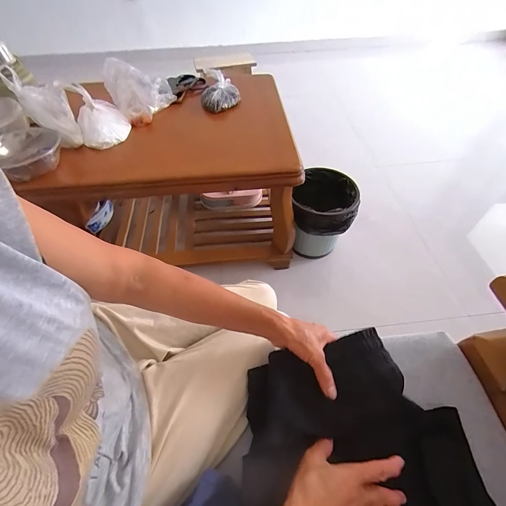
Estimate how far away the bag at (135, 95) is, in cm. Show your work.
Endpoints: (107, 57), (155, 113)
Real size ~ 20.3 cm
Size in the image = sqrt((155 - 107)**2 + (113 - 57)**2) = 74 px
Focal length ~ 280 px
Depth = focal length * real size / size in the image = 280 * 20.3 / 74 = 76.8 cm
